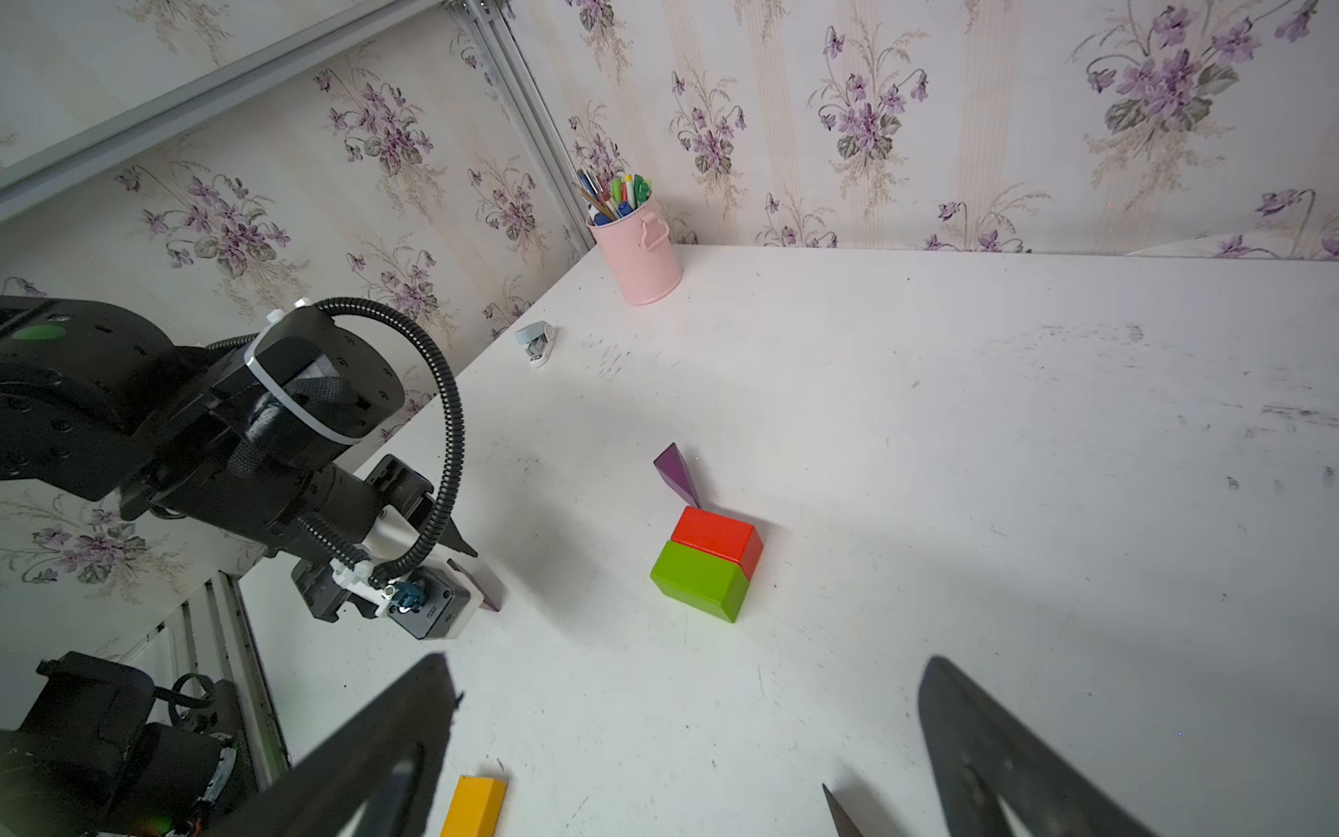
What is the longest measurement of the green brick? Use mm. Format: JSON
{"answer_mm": 66}
